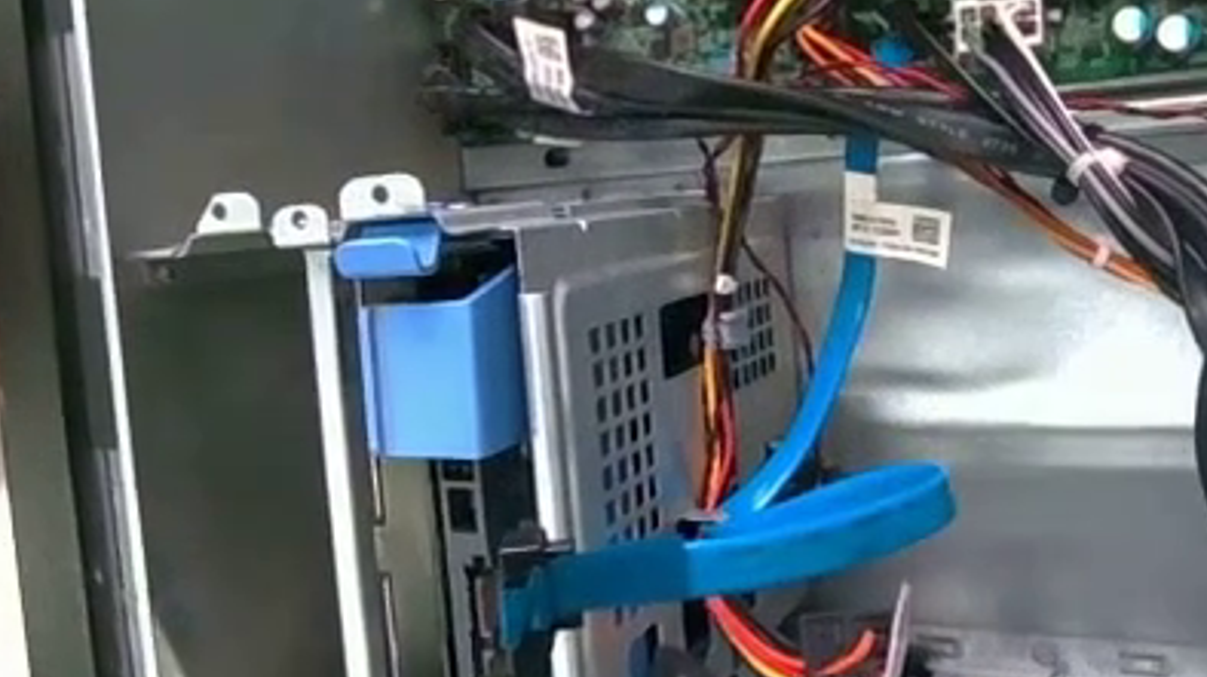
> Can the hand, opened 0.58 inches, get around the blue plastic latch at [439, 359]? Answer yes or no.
No.
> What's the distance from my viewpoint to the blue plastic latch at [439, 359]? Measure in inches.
8.0 inches.
